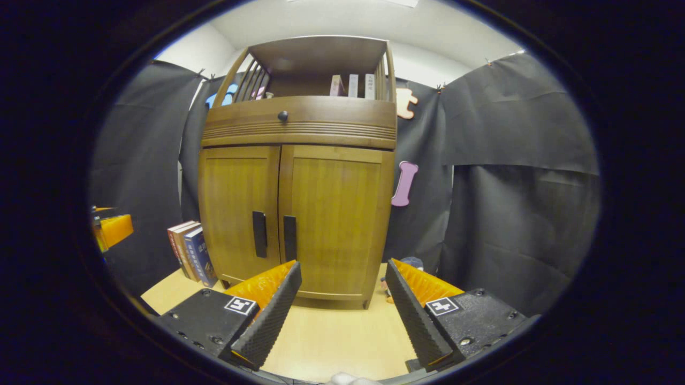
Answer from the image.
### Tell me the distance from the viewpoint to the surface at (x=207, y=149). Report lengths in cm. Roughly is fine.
36cm

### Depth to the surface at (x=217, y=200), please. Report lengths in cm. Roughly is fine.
40cm

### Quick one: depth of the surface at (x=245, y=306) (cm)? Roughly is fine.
6cm

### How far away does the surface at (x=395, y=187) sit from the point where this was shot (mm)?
965mm

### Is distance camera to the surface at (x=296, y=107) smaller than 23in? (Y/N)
Y

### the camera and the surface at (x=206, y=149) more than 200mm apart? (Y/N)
Y

